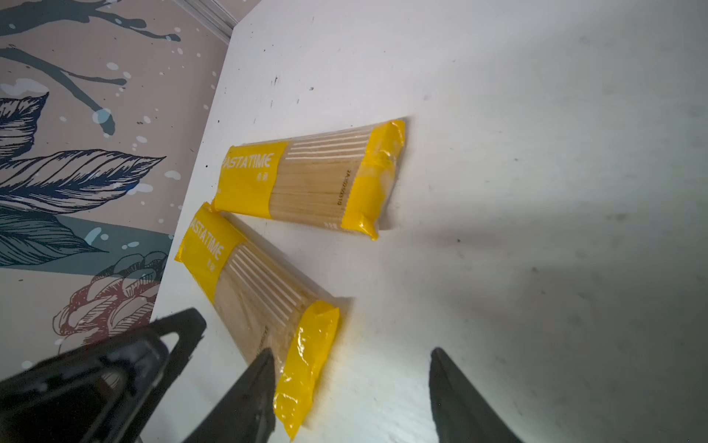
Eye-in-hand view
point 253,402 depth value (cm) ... 7
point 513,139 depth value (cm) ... 15
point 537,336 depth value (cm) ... 12
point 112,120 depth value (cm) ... 44
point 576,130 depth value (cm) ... 13
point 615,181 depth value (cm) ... 12
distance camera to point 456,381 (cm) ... 8
